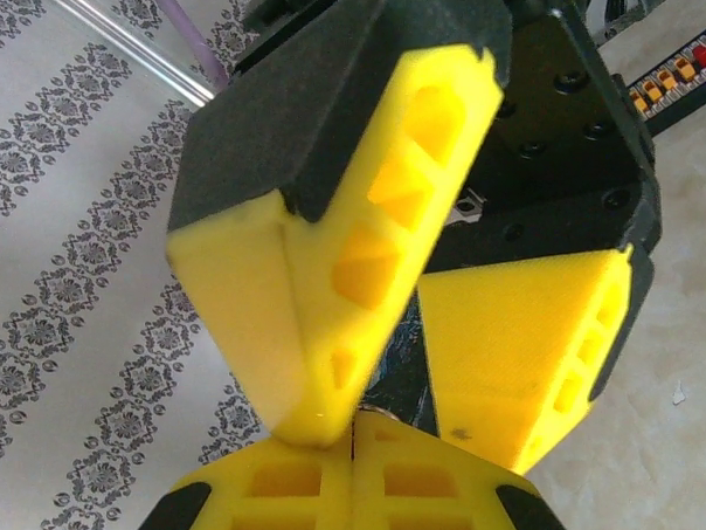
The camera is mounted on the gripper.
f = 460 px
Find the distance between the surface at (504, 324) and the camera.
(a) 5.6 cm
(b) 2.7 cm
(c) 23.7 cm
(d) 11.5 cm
(d) 11.5 cm
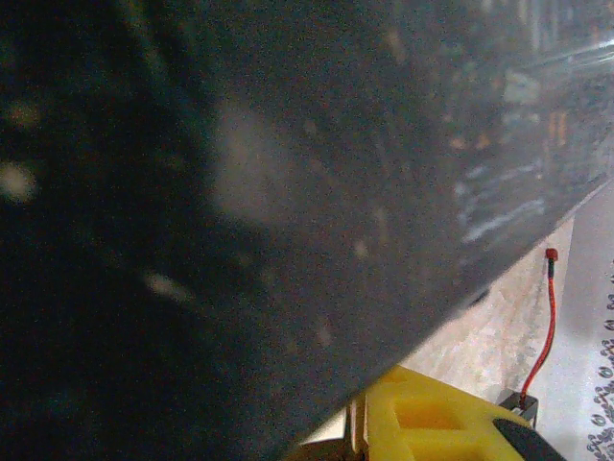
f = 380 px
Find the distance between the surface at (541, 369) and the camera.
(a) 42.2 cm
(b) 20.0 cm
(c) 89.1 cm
(a) 42.2 cm
